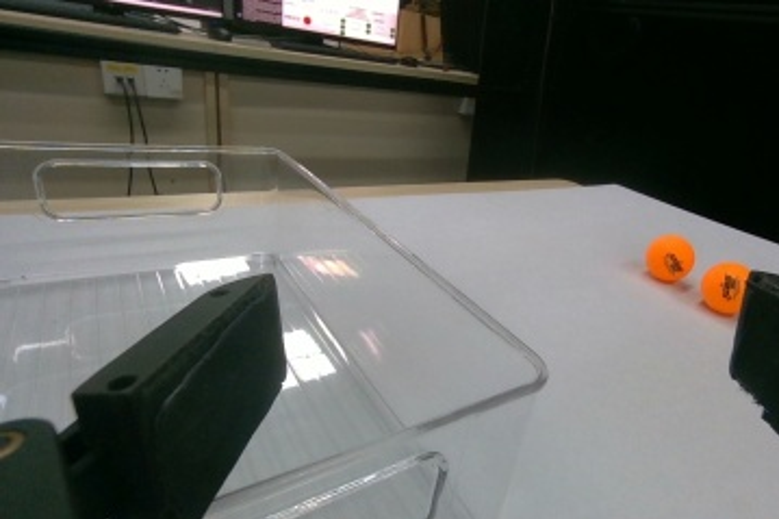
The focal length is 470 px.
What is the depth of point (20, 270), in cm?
25.8
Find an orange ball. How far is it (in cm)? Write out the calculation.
Position in the image: (669, 255)
Endpoints: (670, 235), (670, 281)
Apparent size = 281 - 235 = 46 px
Actual size ≈ 3.9 cm
Distance = focal length * actual size / apparent size = 470 * 3.9 / 46 = 39.8 cm
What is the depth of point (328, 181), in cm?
165.8
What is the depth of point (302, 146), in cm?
156.0
